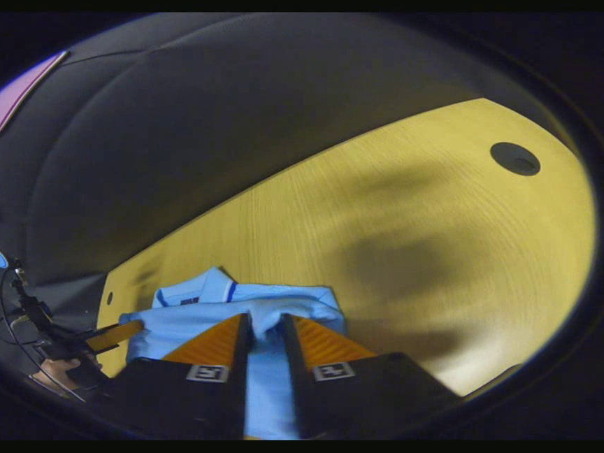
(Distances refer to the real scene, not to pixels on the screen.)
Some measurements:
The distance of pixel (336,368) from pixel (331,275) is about 0.129 m.
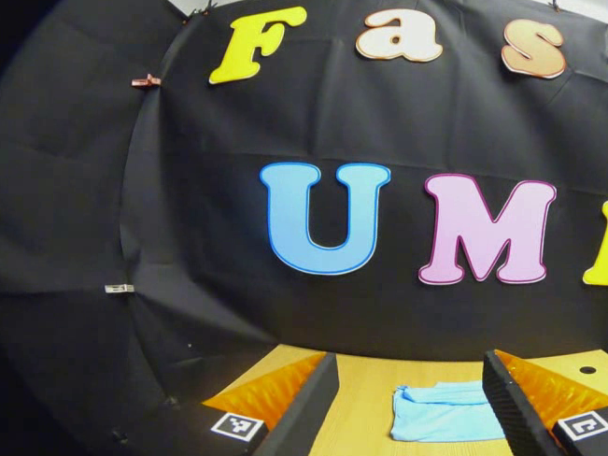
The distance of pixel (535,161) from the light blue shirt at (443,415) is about 0.743 m.
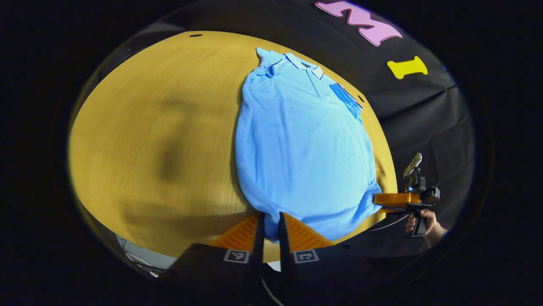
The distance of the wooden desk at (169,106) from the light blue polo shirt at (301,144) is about 0.212 m.
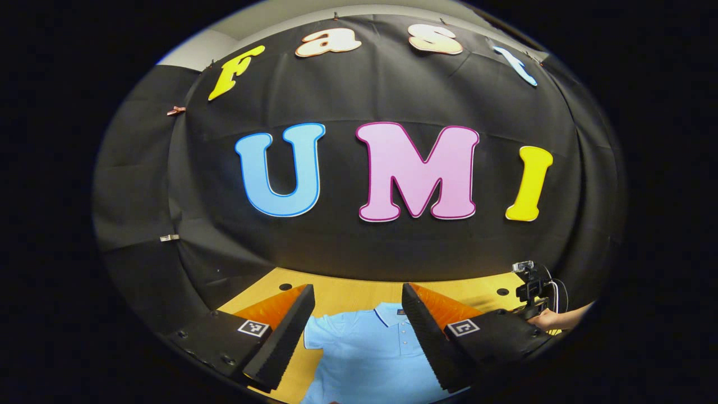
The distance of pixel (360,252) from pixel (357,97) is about 0.549 m.
